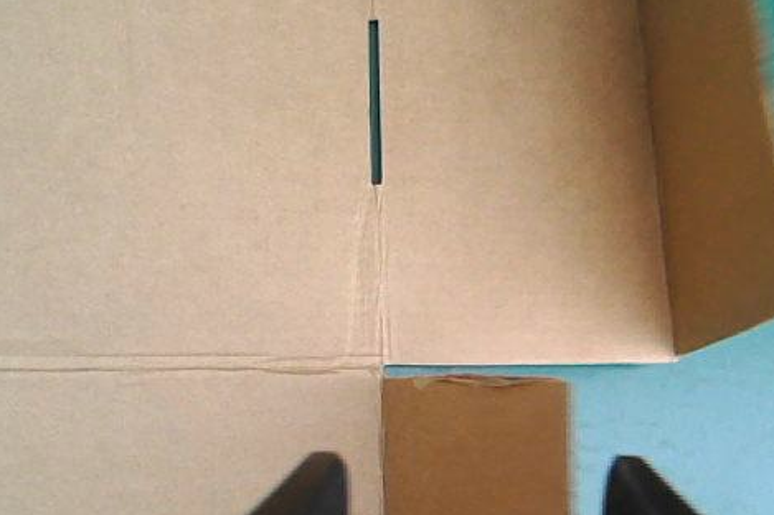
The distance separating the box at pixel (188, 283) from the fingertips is 15.3cm.
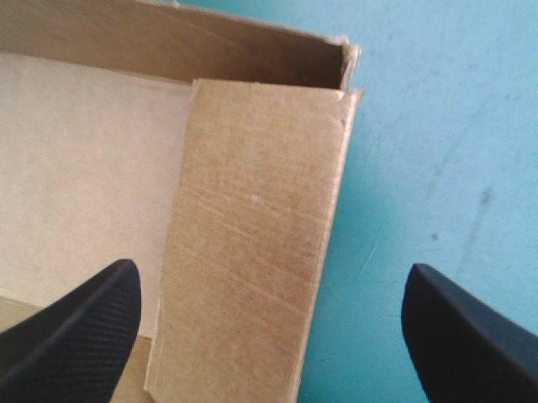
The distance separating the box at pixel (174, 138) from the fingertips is 18.5cm.
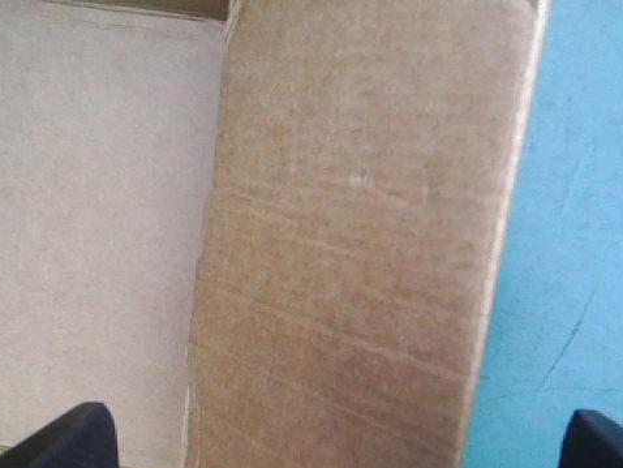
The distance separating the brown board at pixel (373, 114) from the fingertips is 7.0cm.
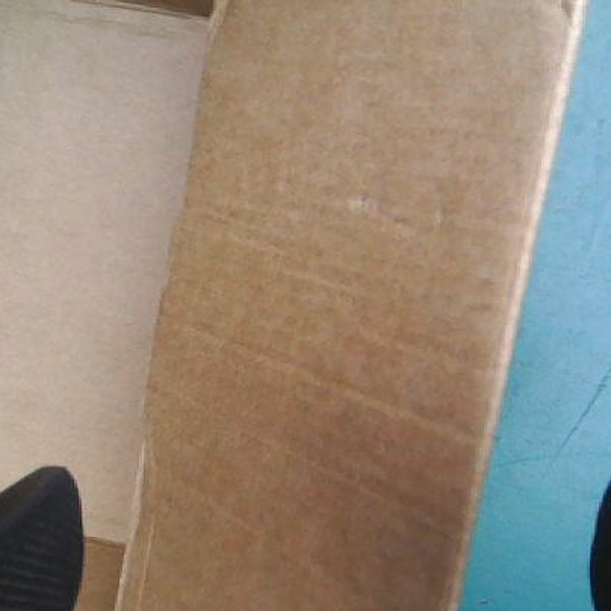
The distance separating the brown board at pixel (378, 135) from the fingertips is 7.0cm.
